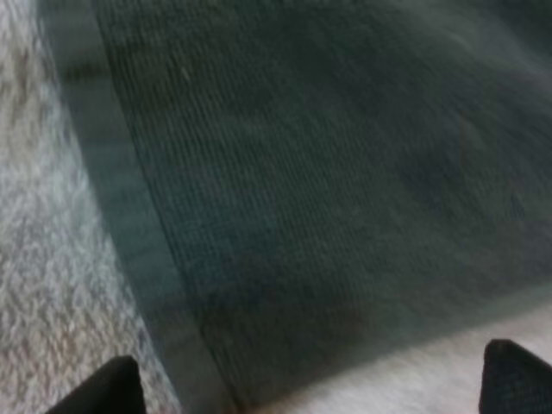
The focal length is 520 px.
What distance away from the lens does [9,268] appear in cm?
13.9

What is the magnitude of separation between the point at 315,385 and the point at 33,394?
0.08 m

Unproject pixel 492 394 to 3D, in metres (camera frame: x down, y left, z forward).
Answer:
(0.031, -0.036, 0.093)

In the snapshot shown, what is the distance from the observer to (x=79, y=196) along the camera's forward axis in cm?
14.3

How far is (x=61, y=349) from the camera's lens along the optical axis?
14.5 centimetres

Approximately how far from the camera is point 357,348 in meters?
0.15

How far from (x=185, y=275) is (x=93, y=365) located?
3.5 cm

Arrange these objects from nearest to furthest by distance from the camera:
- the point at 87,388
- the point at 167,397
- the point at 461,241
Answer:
the point at 87,388 → the point at 167,397 → the point at 461,241

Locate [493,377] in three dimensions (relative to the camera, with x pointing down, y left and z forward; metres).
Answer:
(0.028, -0.035, 0.090)

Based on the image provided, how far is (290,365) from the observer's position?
13.9 cm

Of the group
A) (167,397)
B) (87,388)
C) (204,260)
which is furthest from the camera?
(204,260)

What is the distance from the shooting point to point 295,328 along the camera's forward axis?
0.471ft

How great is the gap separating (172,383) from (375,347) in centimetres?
7.1

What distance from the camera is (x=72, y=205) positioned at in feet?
0.47

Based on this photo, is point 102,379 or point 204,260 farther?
point 204,260

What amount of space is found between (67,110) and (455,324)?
0.488 ft

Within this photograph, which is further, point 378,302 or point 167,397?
point 378,302

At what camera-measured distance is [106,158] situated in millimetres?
147

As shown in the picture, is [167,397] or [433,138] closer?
[167,397]

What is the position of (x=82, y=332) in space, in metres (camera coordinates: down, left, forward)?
(0.032, 0.057, 0.146)

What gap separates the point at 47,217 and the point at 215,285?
0.166ft

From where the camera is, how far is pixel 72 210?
0.469 ft

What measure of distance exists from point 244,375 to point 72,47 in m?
0.10
